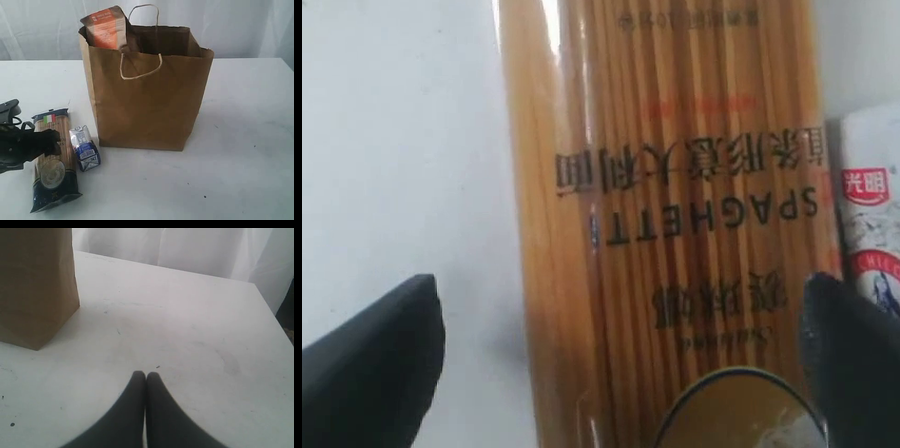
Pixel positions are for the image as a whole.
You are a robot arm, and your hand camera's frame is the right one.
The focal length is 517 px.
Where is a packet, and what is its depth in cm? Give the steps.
Pixel: (680, 154)
Opposite edges: (517, 201), (828, 169)
Apparent size = √((828 − 517)² + (201 − 169)²) = 313 px
True size ≈ 8.4 cm
Distance = focal length × true size / apparent size = 517 × 8.4 / 313 = 13.9 cm
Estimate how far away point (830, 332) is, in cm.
10.4
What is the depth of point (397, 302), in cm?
9.9
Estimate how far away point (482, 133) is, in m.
0.14
